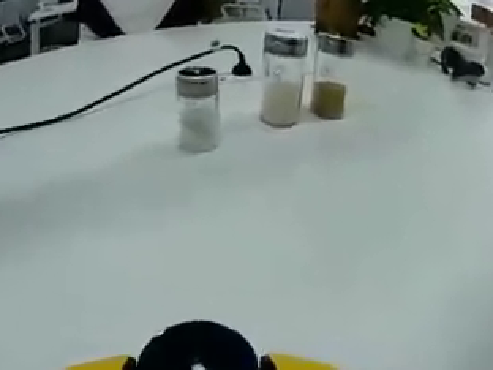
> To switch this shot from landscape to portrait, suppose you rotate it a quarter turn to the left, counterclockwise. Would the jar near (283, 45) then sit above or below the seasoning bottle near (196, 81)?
above
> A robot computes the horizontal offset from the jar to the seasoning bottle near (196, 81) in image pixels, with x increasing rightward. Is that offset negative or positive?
negative
